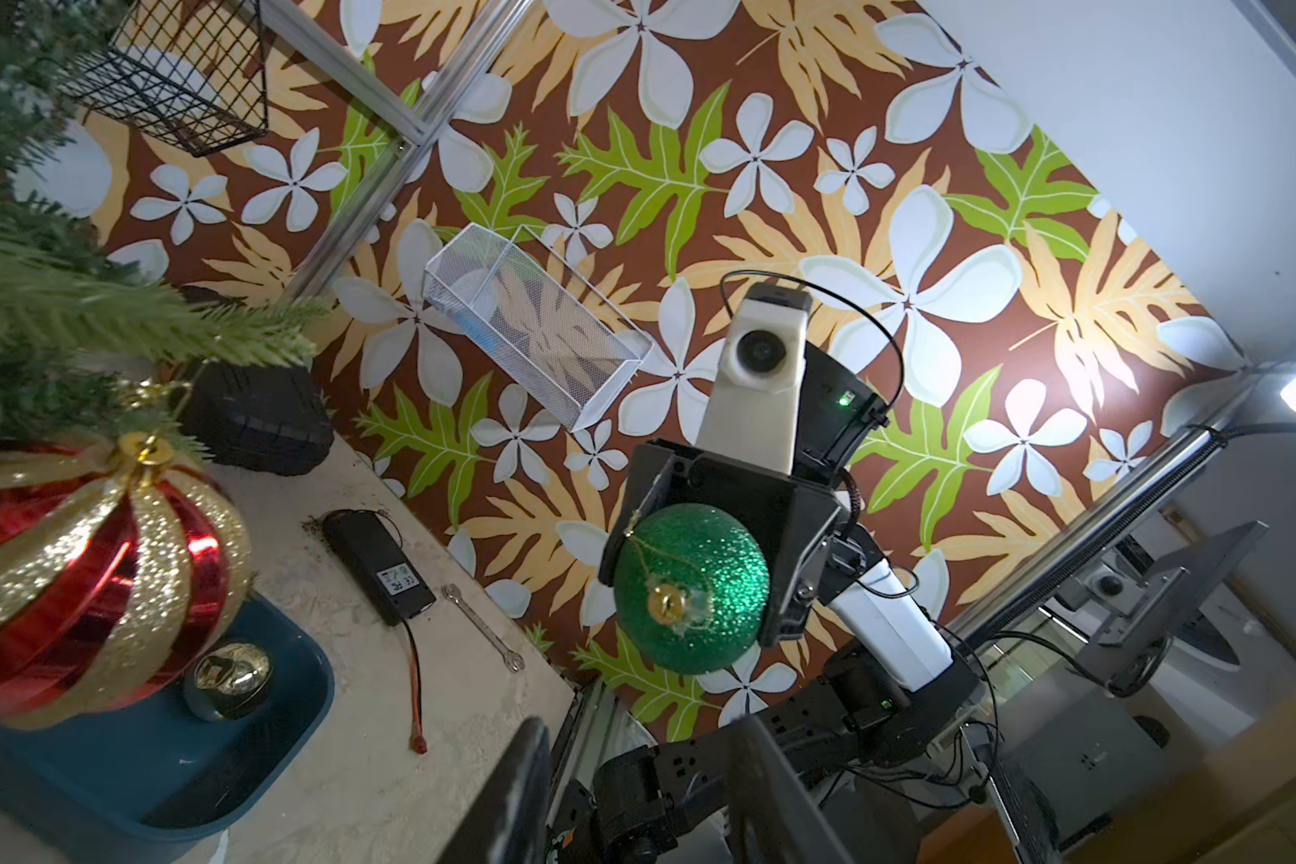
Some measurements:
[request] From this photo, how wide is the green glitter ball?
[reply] 5.2 cm
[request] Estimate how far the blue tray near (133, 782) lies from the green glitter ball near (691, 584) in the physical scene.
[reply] 42.4 cm
